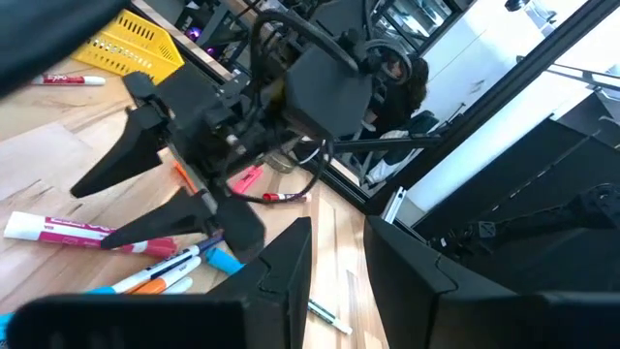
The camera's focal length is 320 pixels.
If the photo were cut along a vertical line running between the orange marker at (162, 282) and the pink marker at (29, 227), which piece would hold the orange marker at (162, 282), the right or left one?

right

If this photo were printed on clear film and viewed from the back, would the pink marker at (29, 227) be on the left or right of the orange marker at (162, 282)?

right

